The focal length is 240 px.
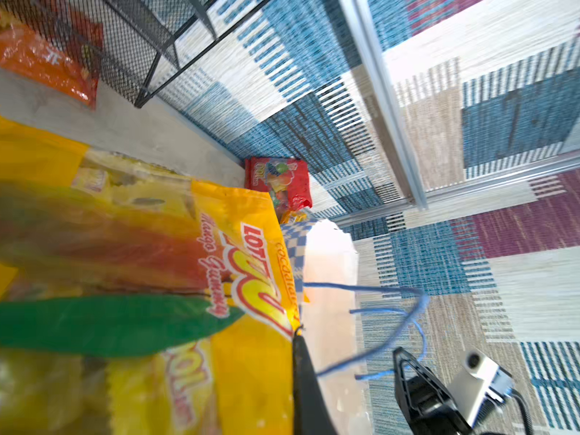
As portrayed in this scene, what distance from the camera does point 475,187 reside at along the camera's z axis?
0.773 meters

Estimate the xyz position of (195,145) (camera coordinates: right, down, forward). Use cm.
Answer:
(-20.7, -14.7, 52.6)

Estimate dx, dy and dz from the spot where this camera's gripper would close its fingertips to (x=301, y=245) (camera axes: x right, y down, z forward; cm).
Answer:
(1.4, -1.9, 17.8)

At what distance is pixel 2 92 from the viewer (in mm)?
286

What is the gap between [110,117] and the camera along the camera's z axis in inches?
15.24

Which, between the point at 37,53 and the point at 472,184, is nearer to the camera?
the point at 37,53

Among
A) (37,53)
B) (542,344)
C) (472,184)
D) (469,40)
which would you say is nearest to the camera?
(37,53)

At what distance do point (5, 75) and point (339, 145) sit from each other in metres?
0.599

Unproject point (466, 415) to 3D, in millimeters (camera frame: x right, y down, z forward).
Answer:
(229, 239, 322)

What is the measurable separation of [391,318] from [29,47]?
97.5 centimetres

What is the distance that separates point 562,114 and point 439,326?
0.572 metres

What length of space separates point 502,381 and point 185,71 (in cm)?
68.0

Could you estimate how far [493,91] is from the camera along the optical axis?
48.8 centimetres

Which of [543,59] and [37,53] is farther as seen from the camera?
[543,59]

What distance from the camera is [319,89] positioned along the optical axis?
1.640ft

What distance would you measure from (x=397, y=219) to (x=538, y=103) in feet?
1.553

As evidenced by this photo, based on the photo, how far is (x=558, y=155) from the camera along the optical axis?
0.662m

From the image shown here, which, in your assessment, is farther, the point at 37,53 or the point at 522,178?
the point at 522,178

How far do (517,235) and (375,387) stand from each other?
23.32 inches

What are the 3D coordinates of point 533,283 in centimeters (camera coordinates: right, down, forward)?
(63.5, 15.9, 63.9)

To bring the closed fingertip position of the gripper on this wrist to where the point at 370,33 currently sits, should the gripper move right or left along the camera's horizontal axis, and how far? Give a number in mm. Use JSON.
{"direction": "right", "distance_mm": 122}

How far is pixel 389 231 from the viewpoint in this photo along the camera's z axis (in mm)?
904

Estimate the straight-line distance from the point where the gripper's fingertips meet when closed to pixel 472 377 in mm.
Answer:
378

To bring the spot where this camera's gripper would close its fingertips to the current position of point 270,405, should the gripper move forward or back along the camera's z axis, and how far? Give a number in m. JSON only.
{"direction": "back", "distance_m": 0.033}

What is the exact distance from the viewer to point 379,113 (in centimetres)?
55.3

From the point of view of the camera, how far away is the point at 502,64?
0.437 meters

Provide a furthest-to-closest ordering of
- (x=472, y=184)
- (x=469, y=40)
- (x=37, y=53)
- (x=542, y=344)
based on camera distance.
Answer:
(x=472, y=184) → (x=542, y=344) → (x=469, y=40) → (x=37, y=53)
